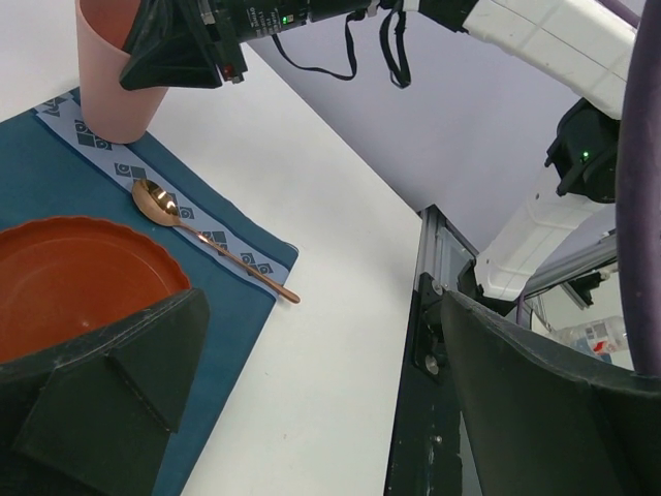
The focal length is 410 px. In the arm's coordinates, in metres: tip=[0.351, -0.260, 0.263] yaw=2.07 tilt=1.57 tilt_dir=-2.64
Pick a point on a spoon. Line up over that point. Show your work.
Spoon: at (152, 198)
Spot straight below the gripper: (109, 432)
Error right in the picture ≈ -0.038 m (measured parallel to the ground, though from here the point appears right of the landing spot)
Error up in the picture ≈ 0.206 m
Picture right, in the arm's axes = (cos(yaw), sin(yaw)) = (cos(2.07), sin(2.07)) = (-0.479, 0.878)
Picture up, in the arm's axes = (-sin(yaw), cos(yaw)) = (-0.878, -0.479)
Move = error right * picture right + error up * picture up = -0.038 * (-0.479, 0.878) + 0.206 * (-0.878, -0.479) = (-0.163, -0.132) m
Target = tip + move = (0.351, -0.260) + (-0.163, -0.132) = (0.188, -0.392) m
Distance to move = sqrt((-0.163)^2 + (-0.132)^2) = 0.210 m
Lined up before the move (within 0.02 m)? 0.210 >= 0.02, so no
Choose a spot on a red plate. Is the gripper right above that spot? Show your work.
Red plate: at (76, 274)
Spot straight below the gripper: (109, 432)
Error right in the picture ≈ -0.066 m
Error up in the picture ≈ 0.110 m
Picture right, in the arm's axes = (cos(yaw), sin(yaw)) = (cos(2.07), sin(2.07)) = (-0.479, 0.878)
Picture up, in the arm's axes = (-sin(yaw), cos(yaw)) = (-0.878, -0.479)
Move = error right * picture right + error up * picture up = -0.066 * (-0.479, 0.878) + 0.110 * (-0.878, -0.479) = (-0.065, -0.111) m
Target = tip + move = (0.351, -0.260) + (-0.065, -0.111) = (0.286, -0.371) m
Distance to move = sqrt((-0.065)^2 + (-0.111)^2) = 0.129 m
Lined up (within 0.02 m)? 0.129 >= 0.02, so no
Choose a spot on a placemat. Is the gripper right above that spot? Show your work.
Placemat: at (60, 171)
Spot straight below the gripper: (109, 432)
Error right in the picture ≈ -0.117 m
Error up in the picture ≈ 0.203 m
Picture right, in the arm's axes = (cos(yaw), sin(yaw)) = (cos(2.07), sin(2.07)) = (-0.479, 0.878)
Picture up, in the arm's axes = (-sin(yaw), cos(yaw)) = (-0.878, -0.479)
Move = error right * picture right + error up * picture up = -0.117 * (-0.479, 0.878) + 0.203 * (-0.878, -0.479) = (-0.122, -0.200) m
Target = tip + move = (0.351, -0.260) + (-0.122, -0.200) = (0.229, -0.460) m
Distance to move = sqrt((-0.122)^2 + (-0.200)^2) = 0.234 m
Lined up (within 0.02 m)? 0.234 >= 0.02, so no
